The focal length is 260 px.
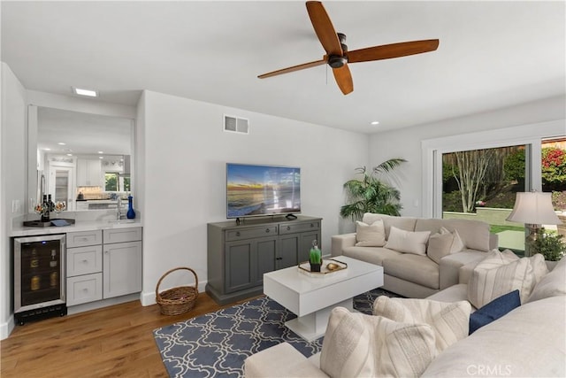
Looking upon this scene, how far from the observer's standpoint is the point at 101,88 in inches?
115

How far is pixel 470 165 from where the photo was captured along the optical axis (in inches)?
166

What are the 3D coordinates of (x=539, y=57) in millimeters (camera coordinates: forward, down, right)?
(2266, -1151, 2237)

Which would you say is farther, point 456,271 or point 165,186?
point 165,186

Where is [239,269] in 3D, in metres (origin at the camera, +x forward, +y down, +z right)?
(3.14, 0.98, -0.53)

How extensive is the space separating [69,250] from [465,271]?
156 inches

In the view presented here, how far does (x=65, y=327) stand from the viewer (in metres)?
2.55

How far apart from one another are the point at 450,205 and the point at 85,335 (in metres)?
5.23

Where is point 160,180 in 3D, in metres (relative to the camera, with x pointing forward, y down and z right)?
(3.13, -0.11, -1.48)

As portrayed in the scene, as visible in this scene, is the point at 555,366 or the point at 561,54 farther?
the point at 561,54

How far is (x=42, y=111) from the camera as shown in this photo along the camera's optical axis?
3.09 metres

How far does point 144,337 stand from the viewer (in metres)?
2.37

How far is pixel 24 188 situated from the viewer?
2.90 m

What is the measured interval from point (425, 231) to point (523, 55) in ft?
6.80

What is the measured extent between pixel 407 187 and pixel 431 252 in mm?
2074

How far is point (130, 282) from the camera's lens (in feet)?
10.2

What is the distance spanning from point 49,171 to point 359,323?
3892mm

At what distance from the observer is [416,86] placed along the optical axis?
291cm

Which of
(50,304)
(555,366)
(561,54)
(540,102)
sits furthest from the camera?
(540,102)

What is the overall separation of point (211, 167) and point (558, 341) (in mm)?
3358

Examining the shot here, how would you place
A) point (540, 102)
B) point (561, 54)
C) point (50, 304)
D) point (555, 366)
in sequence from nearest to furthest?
1. point (555, 366)
2. point (561, 54)
3. point (50, 304)
4. point (540, 102)

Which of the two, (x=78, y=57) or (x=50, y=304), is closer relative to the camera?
(x=78, y=57)

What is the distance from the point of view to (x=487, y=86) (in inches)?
114
